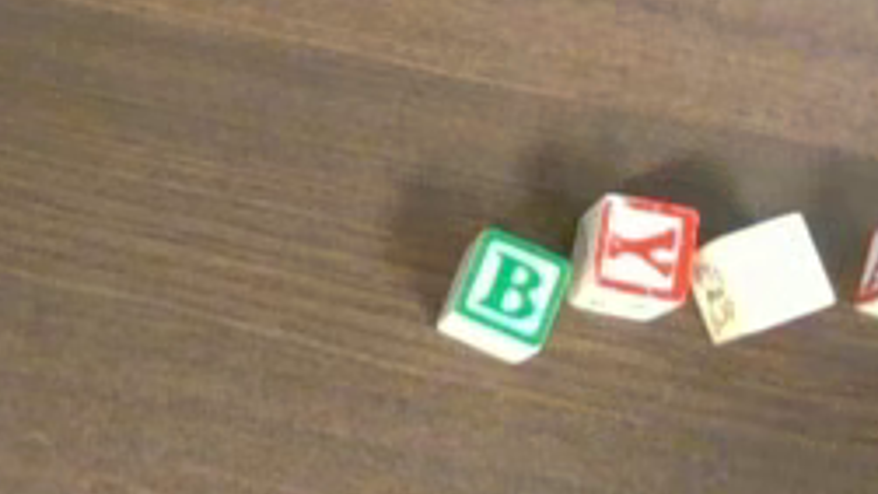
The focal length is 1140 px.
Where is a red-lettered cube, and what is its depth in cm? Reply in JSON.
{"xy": [634, 236], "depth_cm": 35.2}
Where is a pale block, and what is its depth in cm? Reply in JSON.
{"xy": [757, 271], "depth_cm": 35.1}
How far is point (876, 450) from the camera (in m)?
0.375
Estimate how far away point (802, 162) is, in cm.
38.9
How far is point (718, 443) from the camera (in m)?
0.374
